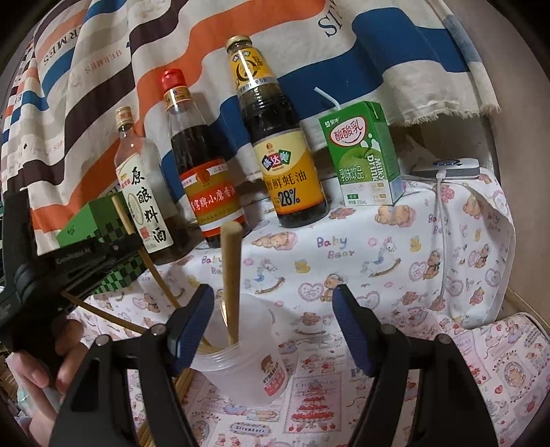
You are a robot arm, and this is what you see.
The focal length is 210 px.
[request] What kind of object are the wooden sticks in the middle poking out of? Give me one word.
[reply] cup
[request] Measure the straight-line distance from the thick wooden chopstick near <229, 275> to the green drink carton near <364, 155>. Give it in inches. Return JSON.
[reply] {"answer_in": 7.0}
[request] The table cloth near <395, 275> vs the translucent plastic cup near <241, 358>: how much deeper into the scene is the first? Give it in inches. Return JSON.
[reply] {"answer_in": 2.6}
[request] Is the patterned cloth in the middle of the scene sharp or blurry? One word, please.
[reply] sharp
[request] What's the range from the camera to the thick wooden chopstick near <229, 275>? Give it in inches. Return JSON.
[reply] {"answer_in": 3.4}
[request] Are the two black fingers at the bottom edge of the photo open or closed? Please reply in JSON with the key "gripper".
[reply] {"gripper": "open"}
